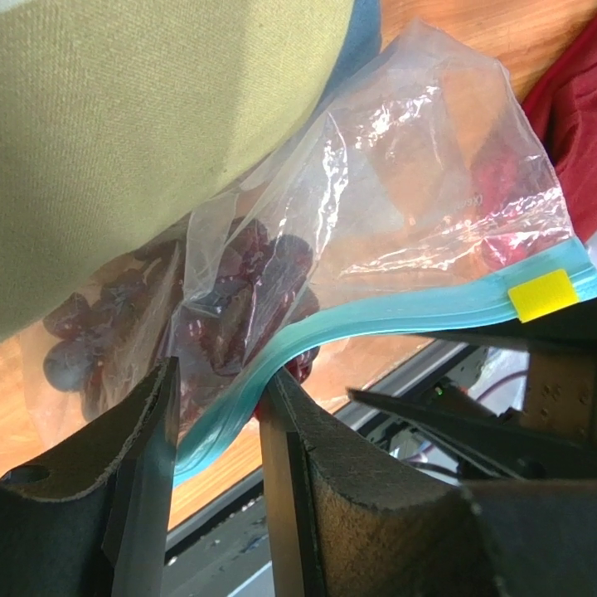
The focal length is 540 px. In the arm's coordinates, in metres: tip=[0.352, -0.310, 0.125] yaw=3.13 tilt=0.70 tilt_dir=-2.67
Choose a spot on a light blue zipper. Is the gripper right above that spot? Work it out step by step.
Light blue zipper: at (386, 313)
Spot straight below the gripper: (220, 372)
Offset right in the picture: about 0.046 m
Offset up in the picture: about 0.012 m
Picture right, in the arm's axes = (cos(yaw), sin(yaw)) = (cos(3.13), sin(3.13)) = (-1.000, 0.012)
Picture up, in the arm's axes = (-sin(yaw), cos(yaw)) = (-0.012, -1.000)
Move = offset right * picture right + offset up * picture up = 0.046 * (-1.000, 0.012) + 0.012 * (-0.012, -1.000) = (-0.046, -0.011) m
Goal = tip + move = (0.352, -0.310) + (-0.046, -0.011) = (0.306, -0.321) m
Length of the move = sqrt((-0.046)^2 + (-0.011)^2) = 0.047 m
Lined up (within 0.02 m)? 0.047 >= 0.02, so no
